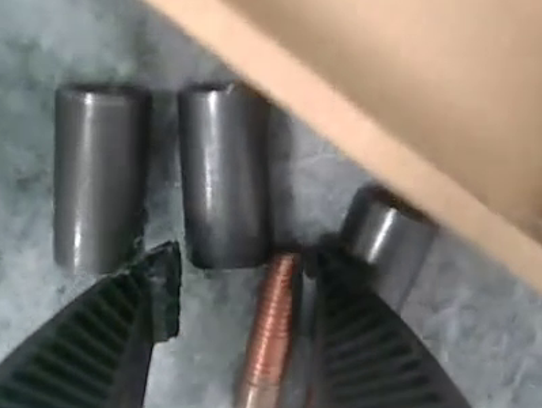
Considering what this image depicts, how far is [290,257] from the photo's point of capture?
141 millimetres

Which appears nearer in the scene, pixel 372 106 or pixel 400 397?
pixel 400 397

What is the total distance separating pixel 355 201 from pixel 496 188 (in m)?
0.033

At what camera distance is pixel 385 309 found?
0.112m

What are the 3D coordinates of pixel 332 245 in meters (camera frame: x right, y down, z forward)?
(0.014, 0.010, 0.147)

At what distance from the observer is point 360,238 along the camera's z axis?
137 mm

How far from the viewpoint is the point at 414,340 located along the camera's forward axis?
10.4cm

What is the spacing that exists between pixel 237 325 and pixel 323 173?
4.2 cm

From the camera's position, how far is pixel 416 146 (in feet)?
0.469

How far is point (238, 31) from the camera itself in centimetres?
9.6

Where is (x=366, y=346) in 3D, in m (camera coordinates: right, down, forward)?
(0.015, 0.023, 0.102)

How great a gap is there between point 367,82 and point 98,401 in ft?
0.287

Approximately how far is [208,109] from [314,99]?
0.030 meters

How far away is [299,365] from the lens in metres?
0.152

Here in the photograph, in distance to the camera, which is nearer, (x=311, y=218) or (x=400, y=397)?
(x=400, y=397)

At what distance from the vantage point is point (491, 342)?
0.160m

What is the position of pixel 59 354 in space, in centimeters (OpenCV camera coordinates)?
(-3.2, 2.3, 9.4)

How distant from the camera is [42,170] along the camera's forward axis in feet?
0.441

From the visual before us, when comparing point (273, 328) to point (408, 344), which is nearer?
point (408, 344)

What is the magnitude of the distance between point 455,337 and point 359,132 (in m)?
0.077
